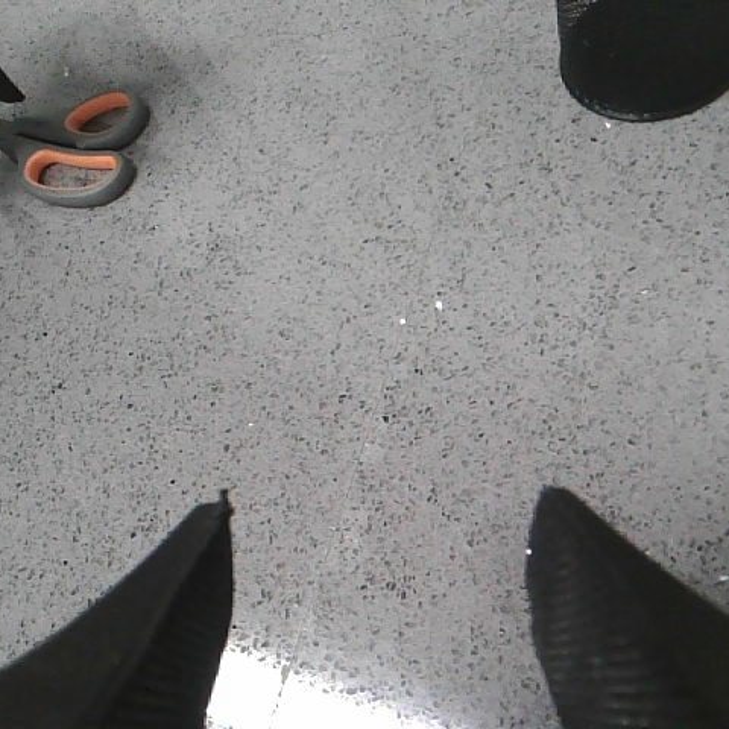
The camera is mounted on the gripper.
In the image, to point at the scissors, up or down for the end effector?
Up.
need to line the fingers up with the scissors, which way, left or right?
Left.
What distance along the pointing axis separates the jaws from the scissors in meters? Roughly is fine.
0.36 m.
